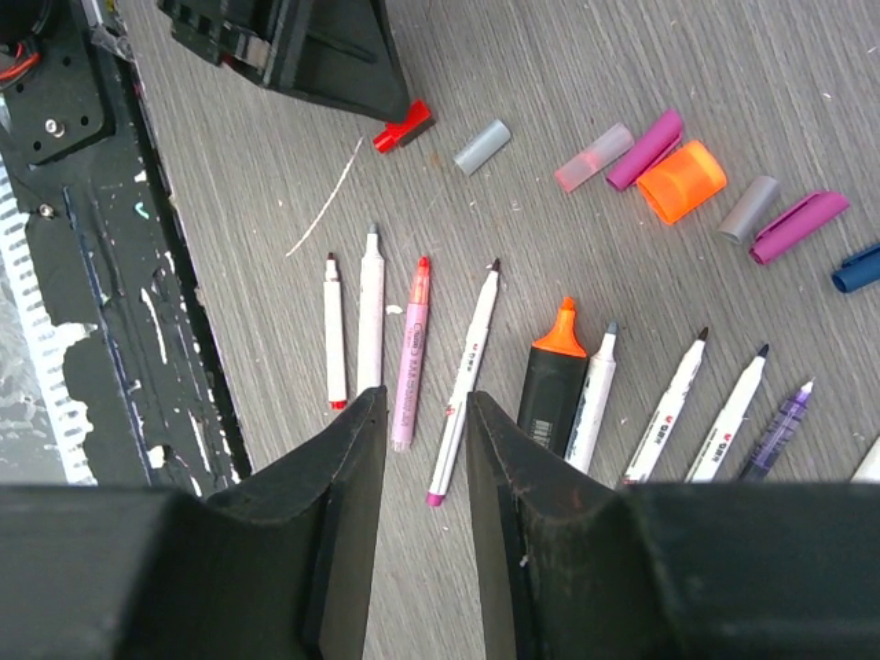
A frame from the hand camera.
From the wrist camera view, is the grey cap at <762, 193> on the gripper's left side? Answer yes or no.

No.

How far from the camera would you say the grey cap at <762, 193> is in m? Digits only.

0.243

What's the along-axis gap between the gripper tips and the white pen at <475, 343> in m? Digits only.

0.095

Relative to the gripper, how far over to the left or right is the white pen at <475, 343> in m? Digits only. Use signs: + is right.

+0.024

